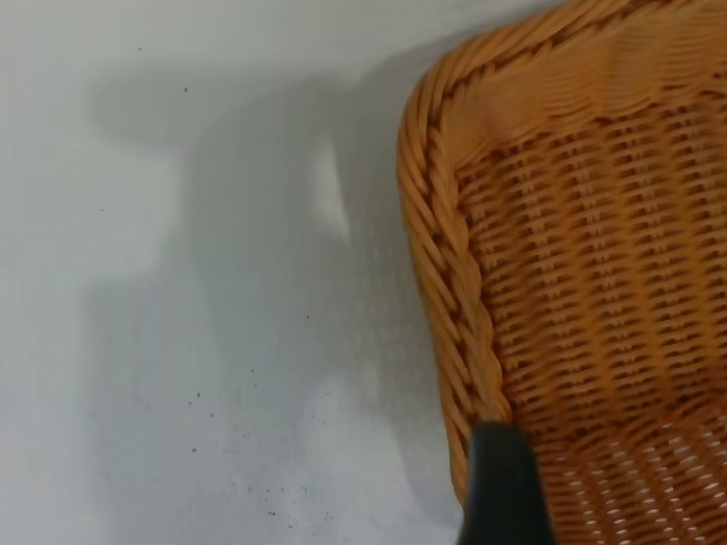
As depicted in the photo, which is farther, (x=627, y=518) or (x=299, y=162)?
(x=299, y=162)

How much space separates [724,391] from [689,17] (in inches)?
6.60

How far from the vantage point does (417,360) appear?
36.8cm

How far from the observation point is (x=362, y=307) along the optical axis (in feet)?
1.189

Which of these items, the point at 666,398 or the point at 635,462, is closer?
the point at 635,462

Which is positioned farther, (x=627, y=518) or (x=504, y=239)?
(x=504, y=239)

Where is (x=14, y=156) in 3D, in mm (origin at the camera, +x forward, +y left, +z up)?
(336, 134, 44)

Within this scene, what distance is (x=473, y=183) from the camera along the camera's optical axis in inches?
13.84

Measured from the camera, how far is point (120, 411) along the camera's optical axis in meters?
0.352

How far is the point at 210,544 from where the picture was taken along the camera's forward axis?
14.28 inches

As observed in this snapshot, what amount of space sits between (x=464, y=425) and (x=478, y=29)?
16.9 centimetres

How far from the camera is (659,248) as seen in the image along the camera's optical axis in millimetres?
365

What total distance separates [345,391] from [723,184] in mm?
181

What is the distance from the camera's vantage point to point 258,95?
347mm

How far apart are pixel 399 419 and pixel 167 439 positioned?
0.097 metres

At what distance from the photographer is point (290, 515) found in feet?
1.203

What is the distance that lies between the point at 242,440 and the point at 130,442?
4.5 cm

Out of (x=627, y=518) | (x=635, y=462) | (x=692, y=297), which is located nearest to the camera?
(x=627, y=518)

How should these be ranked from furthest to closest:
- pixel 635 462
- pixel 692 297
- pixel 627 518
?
pixel 692 297 → pixel 635 462 → pixel 627 518

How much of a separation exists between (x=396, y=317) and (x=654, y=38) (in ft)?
0.481

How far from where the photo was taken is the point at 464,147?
1.100ft

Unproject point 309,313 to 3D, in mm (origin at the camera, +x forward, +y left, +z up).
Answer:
(359, 23, -17)

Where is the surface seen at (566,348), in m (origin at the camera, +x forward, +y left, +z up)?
(0.364, -0.085, -0.032)
